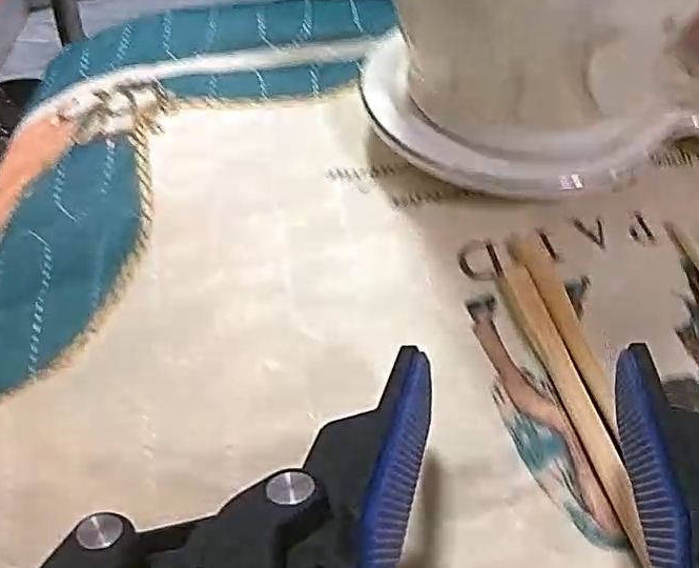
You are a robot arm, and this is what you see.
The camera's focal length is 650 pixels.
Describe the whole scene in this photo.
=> A black gripper with blue ridged pads reaches over a cream and teal printed cloth. A pair of slim wooden sticks lies near the right jaw, and a pale, see-through container with a wide round rim or base stands at the top right. The cloth has a rope-like border and some printed lettering and figures.
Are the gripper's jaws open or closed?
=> The gripper's jaws are open, with a gap between them.
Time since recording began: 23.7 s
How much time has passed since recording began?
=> 23.7 s
Distance of the cloth-covered table near column 211, row 309 from the lens? Measure in inches. Leave out the unit.
=> 6.7
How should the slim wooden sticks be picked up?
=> Grip gently across both sticks, near the middle.
